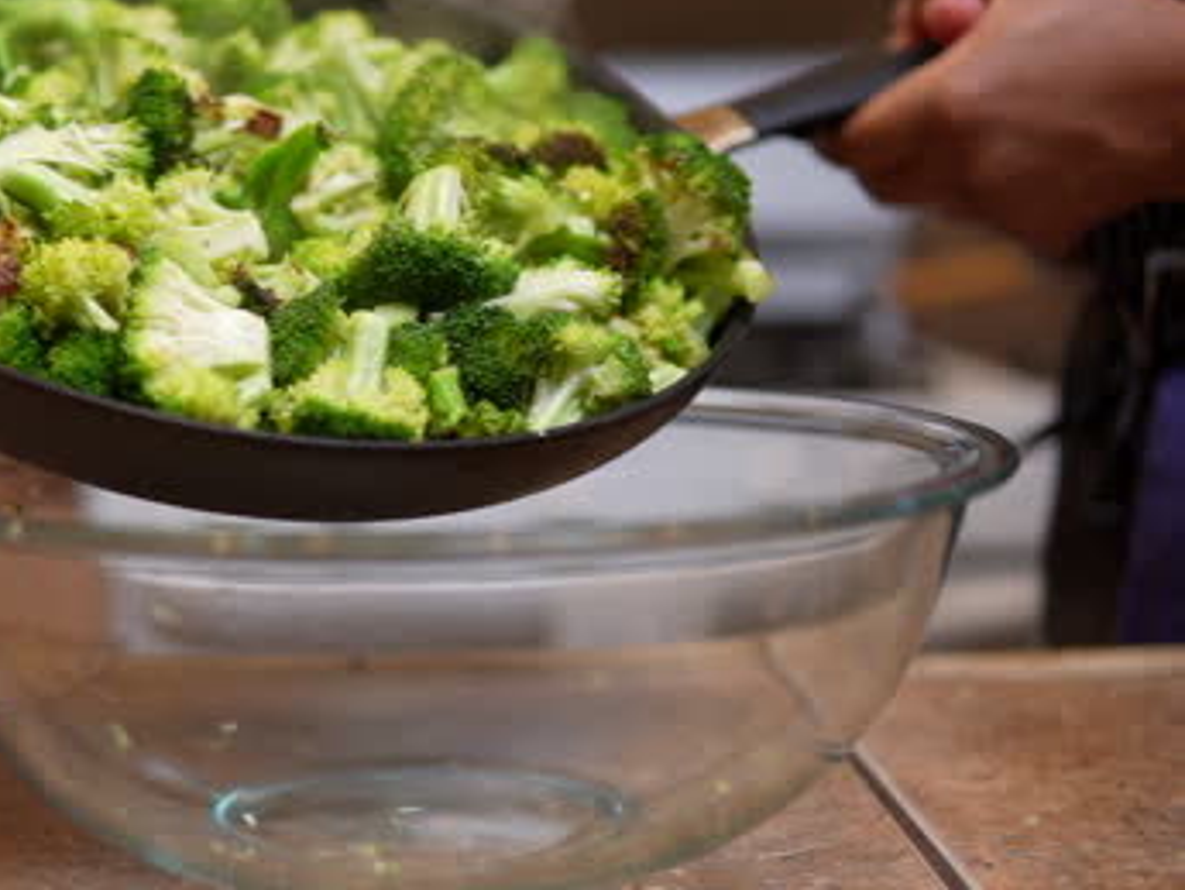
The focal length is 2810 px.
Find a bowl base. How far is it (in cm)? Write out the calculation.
Position in the image: (424, 816)
Edges: (214, 816), (630, 812)
Span in the image = √((630 − 214)² + (816 − 812)²) = 416 px
True span ≈ 9.6 cm
Depth = focal length × true span ÷ span in the image = 2810 × 9.6 ÷ 416 = 64.8 cm
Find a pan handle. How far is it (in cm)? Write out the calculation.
Position in the image: (805, 97)
Edges: (695, 135), (939, 53)
Span in the image = √((939 − 695)² + (135 − 53)²) = 257 px
True span ≈ 7.4 cm
Depth = focal length × true span ÷ span in the image = 2810 × 7.4 ÷ 257 = 80.9 cm
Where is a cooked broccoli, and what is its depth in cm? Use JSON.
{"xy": [63, 173], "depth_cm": 67.4}
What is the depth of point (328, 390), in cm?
62.6
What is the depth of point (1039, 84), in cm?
81.4
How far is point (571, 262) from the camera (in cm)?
69.5
